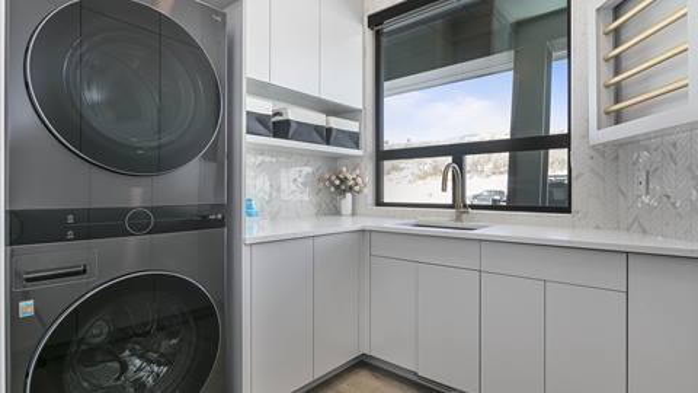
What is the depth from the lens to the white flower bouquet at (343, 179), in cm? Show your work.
Opposite edges: (321, 182), (365, 179)
True span across the view ≈ 34.6 cm
Apparent span = √((365 − 321)² + (182 − 179)²) = 44 px
Focal length ≈ 350 px
Depth = focal length × true span ÷ apparent span = 350 × 34.6 ÷ 44 = 275.2 cm
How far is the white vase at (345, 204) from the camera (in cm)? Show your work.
Opposite edges: (347, 192), (346, 215)
True span across the view ≈ 18.5 cm
Apparent span = √((347 − 346)² + (215 − 192)²) = 23 px
Depth = focal length × true span ÷ apparent span = 350 × 18.5 ÷ 23 = 281.5 cm
